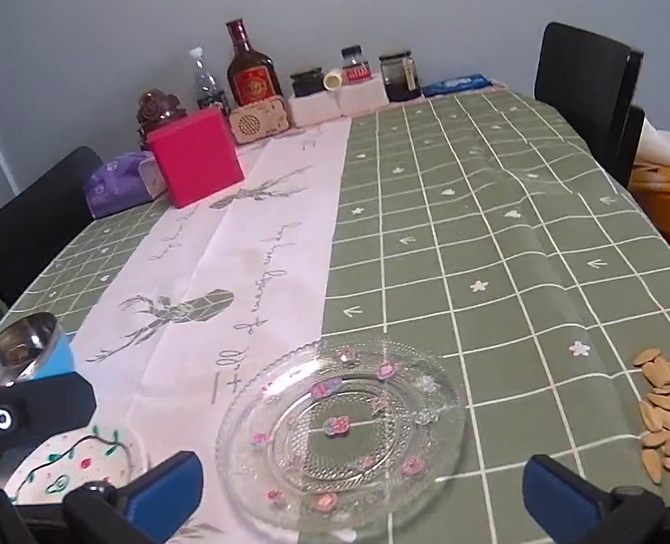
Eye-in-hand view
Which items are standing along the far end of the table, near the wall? A clear plastic bottle, a dark glass bottle with a red label, several jars and a small tan box with a round grille are among the items there.
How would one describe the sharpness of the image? Slightly soft and grainy, but generally clear
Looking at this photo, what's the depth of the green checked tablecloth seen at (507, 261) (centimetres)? Estimated at 37.9 cm.
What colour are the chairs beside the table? Black
